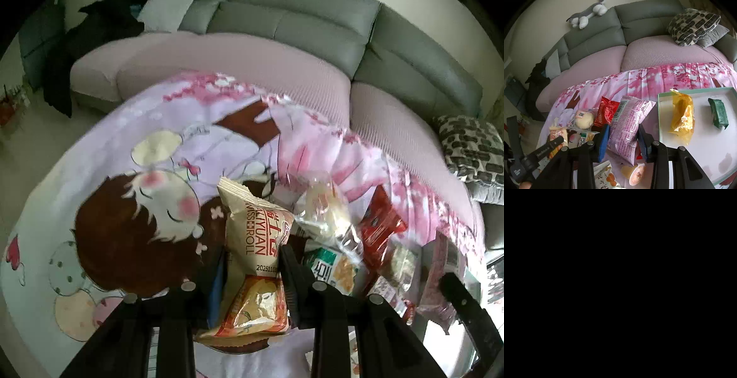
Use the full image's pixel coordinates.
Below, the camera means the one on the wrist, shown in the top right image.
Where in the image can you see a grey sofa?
[642,24]

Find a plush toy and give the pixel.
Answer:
(588, 16)

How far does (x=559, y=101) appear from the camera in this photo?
41.8 centimetres

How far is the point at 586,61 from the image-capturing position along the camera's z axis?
0.703 metres

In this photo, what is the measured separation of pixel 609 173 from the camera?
140 millimetres

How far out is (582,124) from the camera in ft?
0.699

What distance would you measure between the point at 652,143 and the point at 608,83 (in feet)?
0.970

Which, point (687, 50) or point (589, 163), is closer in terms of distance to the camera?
point (589, 163)

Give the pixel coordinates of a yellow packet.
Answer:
(682,116)

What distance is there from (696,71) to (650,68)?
0.617 ft

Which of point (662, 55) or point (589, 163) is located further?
point (662, 55)

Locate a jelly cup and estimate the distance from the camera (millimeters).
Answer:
[635,173], 115 millimeters

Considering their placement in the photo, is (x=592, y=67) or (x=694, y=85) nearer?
(x=694, y=85)

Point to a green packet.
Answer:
[719, 115]

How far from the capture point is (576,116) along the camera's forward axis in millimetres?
222

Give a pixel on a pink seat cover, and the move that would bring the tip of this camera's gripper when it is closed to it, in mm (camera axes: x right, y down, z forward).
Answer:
(657,53), offset (171, -276, 242)

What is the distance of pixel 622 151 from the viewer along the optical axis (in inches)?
3.78

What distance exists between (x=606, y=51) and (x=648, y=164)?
814mm

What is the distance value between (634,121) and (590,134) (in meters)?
0.145

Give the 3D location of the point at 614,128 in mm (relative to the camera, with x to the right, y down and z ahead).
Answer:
(-10, 33, 111)

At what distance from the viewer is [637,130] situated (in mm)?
107

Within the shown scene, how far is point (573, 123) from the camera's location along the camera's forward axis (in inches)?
8.37

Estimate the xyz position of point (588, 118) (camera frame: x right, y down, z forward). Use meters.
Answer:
(-0.090, 0.044, 0.224)
